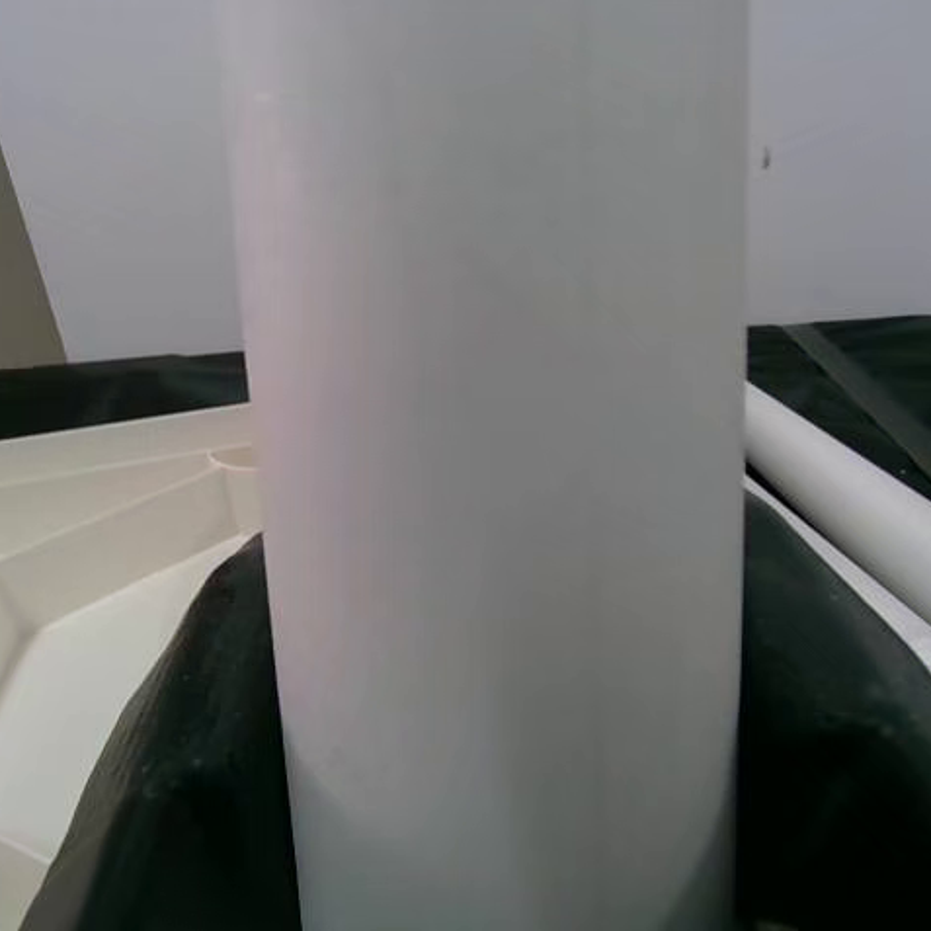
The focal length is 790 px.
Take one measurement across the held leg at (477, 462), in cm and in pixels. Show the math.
Real span ≈ 3.7 cm
Opposite edges: (260, 462), (742, 462)
Span in the image = 742 − 260 = 482 px
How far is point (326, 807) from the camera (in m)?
0.060
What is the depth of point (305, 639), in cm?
5.9
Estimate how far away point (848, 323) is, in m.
0.499
